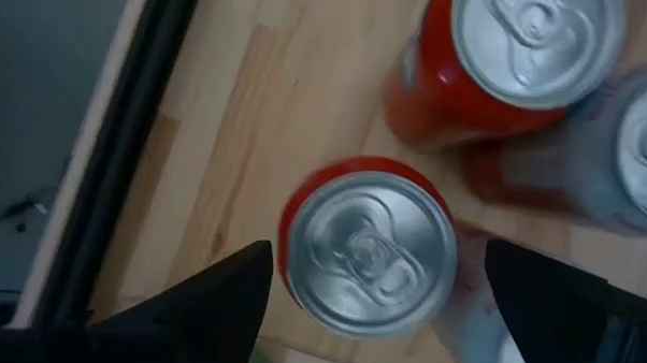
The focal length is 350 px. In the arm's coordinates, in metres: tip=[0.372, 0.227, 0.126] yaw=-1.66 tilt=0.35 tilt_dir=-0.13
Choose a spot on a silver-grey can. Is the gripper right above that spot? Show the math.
Silver-grey can: at (367, 258)
Where the gripper would land: (376, 257)
Offset right in the picture ≈ -0.003 m
Offset up in the picture ≈ 0.000 m
Picture right, in the arm's axes = (cos(yaw), sin(yaw)) = (cos(-1.66), sin(-1.66)) = (-0.089, -0.996)
Picture up, in the arm's axes = (-sin(yaw), cos(yaw)) = (0.996, -0.089)
Move = offset right × picture right + offset up × picture up = -0.003 × (-0.089, -0.996) + 0.000 × (0.996, -0.089) = (0.000, 0.003) m
Goal = tip + move = (0.372, 0.227) + (0.000, 0.003) = (0.372, 0.230) m
Distance to move = √(0.000² + 0.003²) = 0.003 m
Lined up (within 0.02 m)? 0.003 < 0.02, so yes
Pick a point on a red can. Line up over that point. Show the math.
Red can: at (500, 62)
Where the gripper would land: (376, 257)
Offset right in the picture ≈ 0.039 m
Offset up in the picture ≈ 0.060 m
Picture right, in the arm's axes = (cos(yaw), sin(yaw)) = (cos(-1.66), sin(-1.66)) = (-0.089, -0.996)
Picture up, in the arm's axes = (-sin(yaw), cos(yaw)) = (0.996, -0.089)
Move = offset right × picture right + offset up × picture up = 0.039 × (-0.089, -0.996) + 0.060 × (0.996, -0.089) = (0.056, -0.044) m
Goal = tip + move = (0.372, 0.227) + (0.056, -0.044) = (0.428, 0.183) m
Distance to move = √(0.056² + (-0.044)²) = 0.071 m
Lined up before the move (within 0.02 m)? 0.071 ≥ 0.02, so no
